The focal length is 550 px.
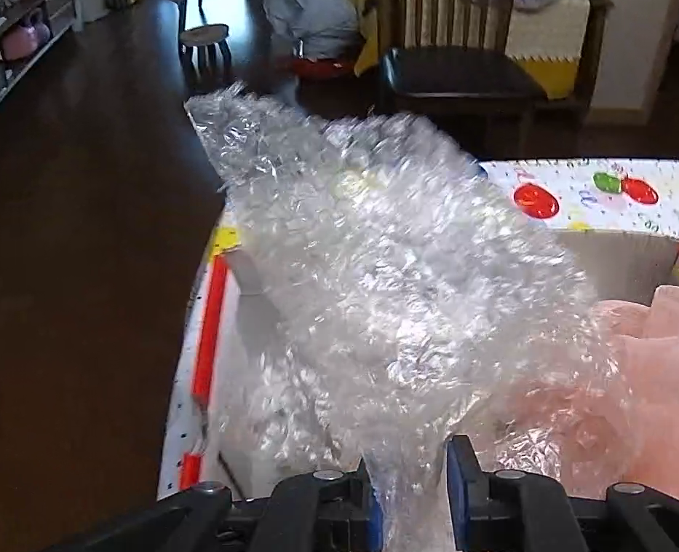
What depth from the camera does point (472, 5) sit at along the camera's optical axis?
5.101 feet

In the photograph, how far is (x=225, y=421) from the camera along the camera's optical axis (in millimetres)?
243

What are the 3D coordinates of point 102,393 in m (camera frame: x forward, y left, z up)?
(1.221, 0.584, -0.272)

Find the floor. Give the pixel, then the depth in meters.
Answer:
(60,198), 1.862 meters

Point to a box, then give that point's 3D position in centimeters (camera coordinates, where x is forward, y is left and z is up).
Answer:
(627, 260), at (29.4, -17.1, 1.2)

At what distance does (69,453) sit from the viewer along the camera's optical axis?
1.102 metres

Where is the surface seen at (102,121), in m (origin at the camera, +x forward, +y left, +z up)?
(2.306, 1.115, 0.723)

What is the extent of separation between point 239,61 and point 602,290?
271.6 cm

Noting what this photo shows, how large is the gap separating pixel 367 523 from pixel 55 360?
144.6cm

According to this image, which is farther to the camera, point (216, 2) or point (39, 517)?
point (216, 2)

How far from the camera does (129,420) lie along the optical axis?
3.804ft

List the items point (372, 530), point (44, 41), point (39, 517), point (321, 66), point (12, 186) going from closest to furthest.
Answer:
1. point (372, 530)
2. point (39, 517)
3. point (12, 186)
4. point (321, 66)
5. point (44, 41)

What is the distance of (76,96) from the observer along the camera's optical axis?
2577mm

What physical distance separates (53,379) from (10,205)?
0.996 meters

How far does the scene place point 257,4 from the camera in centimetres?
340.4

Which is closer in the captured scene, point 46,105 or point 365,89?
point 365,89

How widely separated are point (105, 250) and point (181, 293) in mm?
373

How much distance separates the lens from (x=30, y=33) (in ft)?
8.932

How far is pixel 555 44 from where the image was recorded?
1.695m

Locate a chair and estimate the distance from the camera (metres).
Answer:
[453,30], 1.609 metres
